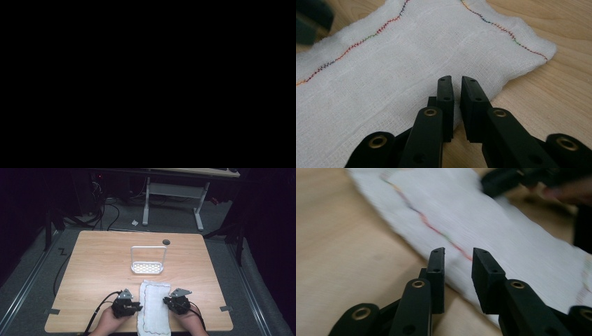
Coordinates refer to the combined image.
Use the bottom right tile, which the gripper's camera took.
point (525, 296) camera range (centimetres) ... 6.2
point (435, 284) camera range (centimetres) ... 8.1
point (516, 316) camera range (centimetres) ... 5.7
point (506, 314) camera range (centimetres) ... 6.9
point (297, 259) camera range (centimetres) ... 11.7
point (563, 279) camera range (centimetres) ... 19.6
